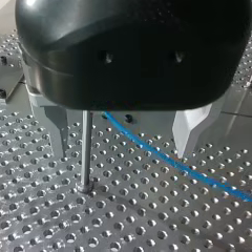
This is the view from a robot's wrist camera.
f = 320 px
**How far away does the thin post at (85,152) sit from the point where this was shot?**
0.285 m

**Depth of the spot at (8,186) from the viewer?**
0.310 m

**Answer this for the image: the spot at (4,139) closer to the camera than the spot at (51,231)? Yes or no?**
no

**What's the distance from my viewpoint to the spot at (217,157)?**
0.374 m

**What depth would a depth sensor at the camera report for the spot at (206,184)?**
0.343 m

